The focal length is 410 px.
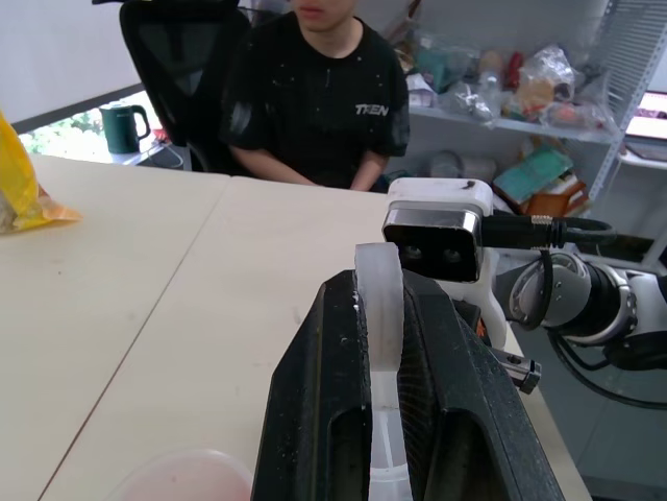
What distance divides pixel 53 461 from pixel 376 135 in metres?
0.928

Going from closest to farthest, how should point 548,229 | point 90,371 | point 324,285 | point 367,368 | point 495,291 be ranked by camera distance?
point 367,368 < point 324,285 < point 548,229 < point 495,291 < point 90,371

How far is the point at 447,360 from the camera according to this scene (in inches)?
2.58

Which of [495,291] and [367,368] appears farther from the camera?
[495,291]

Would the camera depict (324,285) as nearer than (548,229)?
Yes

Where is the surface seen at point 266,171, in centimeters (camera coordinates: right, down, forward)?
(-16.3, -20.9, 103.8)

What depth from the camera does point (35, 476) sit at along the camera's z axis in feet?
0.894

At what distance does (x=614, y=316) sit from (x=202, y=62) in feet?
3.423

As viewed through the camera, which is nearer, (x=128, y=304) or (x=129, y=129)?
(x=128, y=304)

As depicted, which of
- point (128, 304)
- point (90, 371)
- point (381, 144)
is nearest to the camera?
point (90, 371)

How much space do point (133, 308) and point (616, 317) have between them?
1.393ft

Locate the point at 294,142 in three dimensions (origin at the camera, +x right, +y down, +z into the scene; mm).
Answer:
(-91, -278, 1021)

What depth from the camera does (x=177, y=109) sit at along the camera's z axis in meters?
0.981

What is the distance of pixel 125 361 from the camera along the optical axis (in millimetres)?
357

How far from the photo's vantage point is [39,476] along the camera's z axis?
0.273 m

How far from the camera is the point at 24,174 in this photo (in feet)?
1.565

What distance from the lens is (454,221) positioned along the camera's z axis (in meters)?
0.168

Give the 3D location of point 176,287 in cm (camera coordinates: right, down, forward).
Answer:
(-16.7, 3.6, 44.6)

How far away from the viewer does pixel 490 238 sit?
171mm

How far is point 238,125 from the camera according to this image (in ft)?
3.261

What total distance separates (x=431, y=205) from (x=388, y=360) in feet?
0.345

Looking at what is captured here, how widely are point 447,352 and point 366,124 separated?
3.288 feet

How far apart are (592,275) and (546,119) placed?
128.8 centimetres
